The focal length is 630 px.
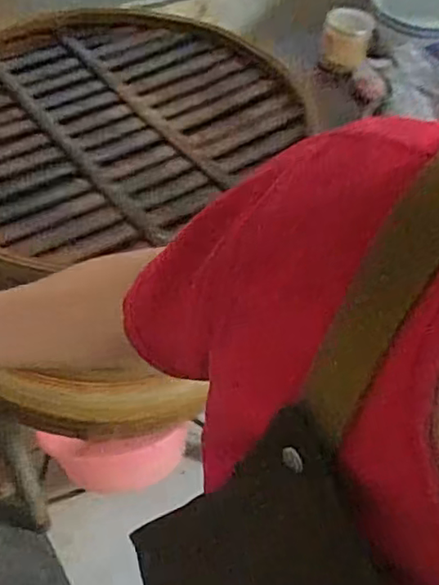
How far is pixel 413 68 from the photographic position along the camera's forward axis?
1.149 m

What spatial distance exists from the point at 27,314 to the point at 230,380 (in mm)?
245

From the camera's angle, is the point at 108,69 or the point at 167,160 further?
the point at 108,69

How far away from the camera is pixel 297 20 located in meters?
1.597

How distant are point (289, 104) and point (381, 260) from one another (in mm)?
627

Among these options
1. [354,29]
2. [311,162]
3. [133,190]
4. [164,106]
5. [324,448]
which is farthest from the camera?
[354,29]

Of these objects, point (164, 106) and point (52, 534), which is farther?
point (52, 534)

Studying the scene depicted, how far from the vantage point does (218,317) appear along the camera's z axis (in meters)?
0.349

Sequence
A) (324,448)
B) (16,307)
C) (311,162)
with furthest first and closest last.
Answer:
(16,307)
(311,162)
(324,448)

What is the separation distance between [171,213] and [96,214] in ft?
0.272

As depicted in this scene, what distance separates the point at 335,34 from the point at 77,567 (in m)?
1.158

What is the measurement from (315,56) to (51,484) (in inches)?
38.25

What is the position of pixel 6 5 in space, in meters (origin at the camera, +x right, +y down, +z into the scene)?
(-0.416, -0.559, 1.243)

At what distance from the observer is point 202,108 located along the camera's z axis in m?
0.834

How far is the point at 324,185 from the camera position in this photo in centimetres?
28.5

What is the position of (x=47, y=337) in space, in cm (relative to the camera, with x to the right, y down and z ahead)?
(-15.0, 3.9, 53.6)

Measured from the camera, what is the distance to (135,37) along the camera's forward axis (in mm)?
915

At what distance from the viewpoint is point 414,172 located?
264mm

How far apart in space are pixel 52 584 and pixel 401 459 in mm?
1259

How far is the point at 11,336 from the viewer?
0.524m

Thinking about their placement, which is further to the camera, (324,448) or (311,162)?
(311,162)

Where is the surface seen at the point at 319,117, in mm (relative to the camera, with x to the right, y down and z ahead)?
(184, -326, 1226)

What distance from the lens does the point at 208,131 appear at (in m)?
0.799
